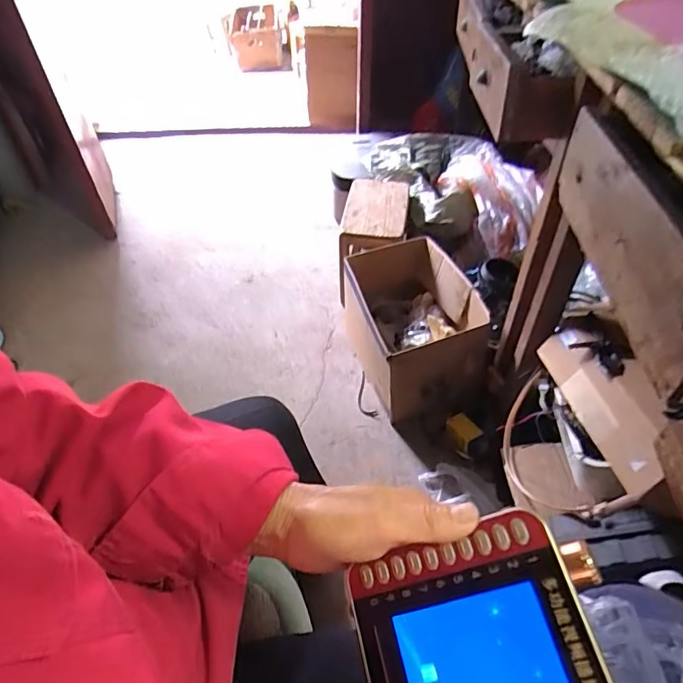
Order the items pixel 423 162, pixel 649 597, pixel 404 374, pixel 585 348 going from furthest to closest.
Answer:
pixel 423 162 → pixel 404 374 → pixel 585 348 → pixel 649 597

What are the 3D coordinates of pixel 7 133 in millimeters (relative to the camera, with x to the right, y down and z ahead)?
(-1131, -703, 1677)

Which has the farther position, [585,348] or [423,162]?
[423,162]

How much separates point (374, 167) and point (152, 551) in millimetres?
1485

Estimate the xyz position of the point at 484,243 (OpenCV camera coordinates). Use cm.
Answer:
(40.2, -27.4, 139.5)

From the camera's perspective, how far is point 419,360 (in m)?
1.05

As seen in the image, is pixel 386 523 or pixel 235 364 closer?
pixel 386 523

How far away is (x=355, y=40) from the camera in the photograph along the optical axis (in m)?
1.91

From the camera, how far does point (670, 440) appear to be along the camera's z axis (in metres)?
0.42

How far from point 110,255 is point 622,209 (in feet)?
5.21

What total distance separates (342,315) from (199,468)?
117.8 centimetres

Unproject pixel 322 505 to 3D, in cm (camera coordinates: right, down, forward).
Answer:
(-1.1, 9.7, 29.5)

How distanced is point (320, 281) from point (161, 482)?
1.29 m

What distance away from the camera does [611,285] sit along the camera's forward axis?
1.918 feet

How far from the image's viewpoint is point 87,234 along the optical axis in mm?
1747

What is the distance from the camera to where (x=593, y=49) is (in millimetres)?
602

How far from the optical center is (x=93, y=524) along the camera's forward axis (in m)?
0.30

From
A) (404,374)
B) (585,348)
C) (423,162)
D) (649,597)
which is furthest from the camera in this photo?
(423,162)

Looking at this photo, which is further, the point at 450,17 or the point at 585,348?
the point at 450,17

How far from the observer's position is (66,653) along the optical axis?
0.20 meters

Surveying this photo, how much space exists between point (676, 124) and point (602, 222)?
179mm

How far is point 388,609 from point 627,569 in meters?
0.53

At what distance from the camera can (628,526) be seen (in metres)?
0.70
